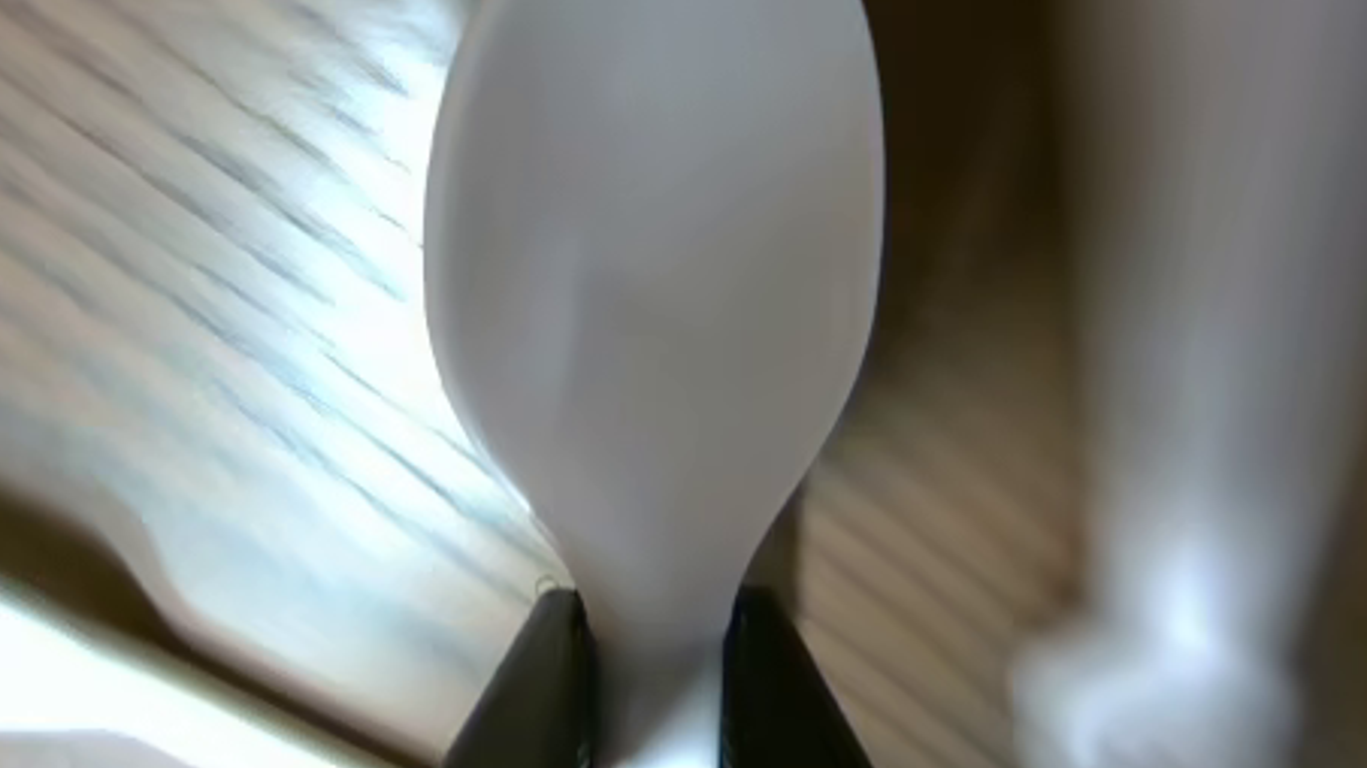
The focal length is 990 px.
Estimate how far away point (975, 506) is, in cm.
10.7
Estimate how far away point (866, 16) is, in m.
0.079
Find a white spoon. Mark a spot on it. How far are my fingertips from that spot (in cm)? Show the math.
Where the fingertips would meet: pixel (624, 642), depth ≈ 9.5 cm
White spoon: pixel (657, 146), depth ≈ 7.2 cm
Ahead = object depth - fingertip depth = 7.2 - 9.5 = -2.3 cm
Right of the fingertips ≈ 0.3 cm
Down from the fingertips ≈ -4.5 cm
Total distance = √(ahead² + right² + down²) = √((-2.3)² + 0.3² + (-4.5)²) = 5.1 cm
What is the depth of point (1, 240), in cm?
9.5
